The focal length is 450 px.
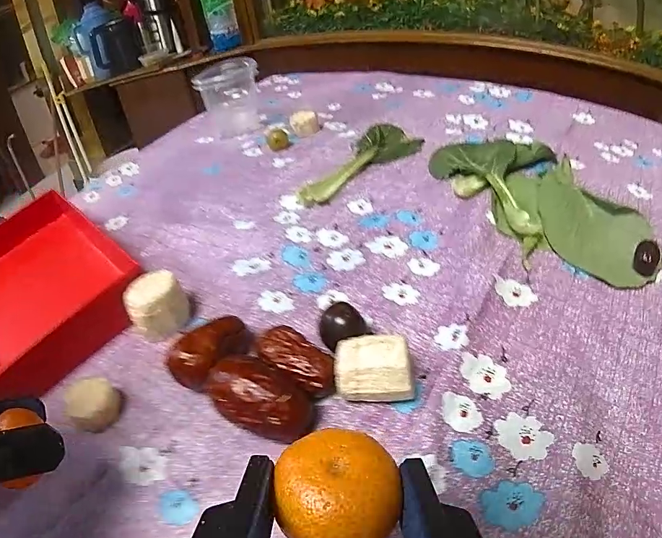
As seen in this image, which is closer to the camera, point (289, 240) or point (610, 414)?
point (610, 414)

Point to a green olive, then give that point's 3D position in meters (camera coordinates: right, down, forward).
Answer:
(276,138), at (-0.055, -0.136, 0.444)

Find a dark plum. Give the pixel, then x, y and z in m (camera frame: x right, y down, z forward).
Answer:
[644,256], at (0.204, -0.019, 0.239)

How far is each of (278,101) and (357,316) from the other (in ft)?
1.588

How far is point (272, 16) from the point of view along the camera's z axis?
4.516 feet

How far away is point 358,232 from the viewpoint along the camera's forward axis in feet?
1.011

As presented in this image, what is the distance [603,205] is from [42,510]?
1.397 feet

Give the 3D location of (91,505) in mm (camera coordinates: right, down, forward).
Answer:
(-117, 107, 167)

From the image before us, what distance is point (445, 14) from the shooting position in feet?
3.696

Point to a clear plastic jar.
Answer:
(227,97)

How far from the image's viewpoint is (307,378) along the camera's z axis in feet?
0.629

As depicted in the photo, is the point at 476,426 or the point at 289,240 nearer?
the point at 476,426

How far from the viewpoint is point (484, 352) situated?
210 millimetres

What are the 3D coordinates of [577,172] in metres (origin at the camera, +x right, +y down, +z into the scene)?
(0.225, -0.099, 0.360)

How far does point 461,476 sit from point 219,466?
106mm

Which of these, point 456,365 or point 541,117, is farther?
point 541,117

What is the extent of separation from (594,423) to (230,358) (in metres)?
0.171

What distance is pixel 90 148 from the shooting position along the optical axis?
78.47 inches

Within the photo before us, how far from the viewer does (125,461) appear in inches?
7.32

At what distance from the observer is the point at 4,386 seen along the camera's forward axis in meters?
0.206
